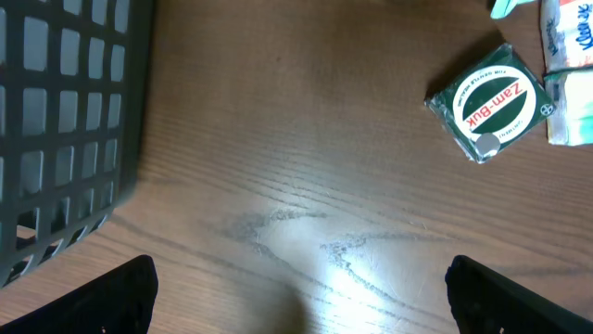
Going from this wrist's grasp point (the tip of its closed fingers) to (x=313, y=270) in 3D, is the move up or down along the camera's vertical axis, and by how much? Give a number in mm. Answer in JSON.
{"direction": "down", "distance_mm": 64}

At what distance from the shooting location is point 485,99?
215mm

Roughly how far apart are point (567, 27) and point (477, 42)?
2.04 inches

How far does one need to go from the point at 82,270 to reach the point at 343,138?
325 millimetres

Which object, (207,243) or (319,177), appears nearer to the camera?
(319,177)

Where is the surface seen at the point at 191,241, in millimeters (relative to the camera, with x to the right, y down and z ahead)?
(-110, 75, 306)

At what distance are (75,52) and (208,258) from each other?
20.9cm

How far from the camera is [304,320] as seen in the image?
0.299 meters

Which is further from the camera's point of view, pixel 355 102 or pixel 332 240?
pixel 332 240

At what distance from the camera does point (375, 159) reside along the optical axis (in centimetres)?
26.0

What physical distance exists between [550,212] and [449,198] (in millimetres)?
79

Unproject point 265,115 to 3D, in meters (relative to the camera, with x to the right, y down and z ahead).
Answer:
(-0.030, -0.047, 0.270)

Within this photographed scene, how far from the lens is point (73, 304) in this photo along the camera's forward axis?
0.210 ft

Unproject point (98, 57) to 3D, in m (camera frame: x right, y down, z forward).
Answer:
(-0.138, -0.076, 0.205)

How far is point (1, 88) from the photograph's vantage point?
0.474 feet

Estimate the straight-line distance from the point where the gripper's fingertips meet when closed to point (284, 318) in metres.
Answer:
0.239

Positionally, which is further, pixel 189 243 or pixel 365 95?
pixel 189 243

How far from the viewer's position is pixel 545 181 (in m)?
0.240

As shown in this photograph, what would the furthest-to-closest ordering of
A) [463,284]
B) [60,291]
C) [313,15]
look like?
1. [60,291]
2. [313,15]
3. [463,284]

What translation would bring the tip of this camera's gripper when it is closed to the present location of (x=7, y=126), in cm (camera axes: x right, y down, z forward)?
(-14.7, -5.5, 5.6)

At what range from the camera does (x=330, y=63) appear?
0.253 m

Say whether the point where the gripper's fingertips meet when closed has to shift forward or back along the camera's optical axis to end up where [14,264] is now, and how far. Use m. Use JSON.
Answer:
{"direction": "forward", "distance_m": 0.077}

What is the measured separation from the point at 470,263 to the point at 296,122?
201mm

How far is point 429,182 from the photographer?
0.256 m

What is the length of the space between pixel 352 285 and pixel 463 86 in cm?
19.5

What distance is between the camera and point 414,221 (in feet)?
0.864

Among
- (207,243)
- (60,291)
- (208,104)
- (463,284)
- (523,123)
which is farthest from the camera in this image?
(60,291)
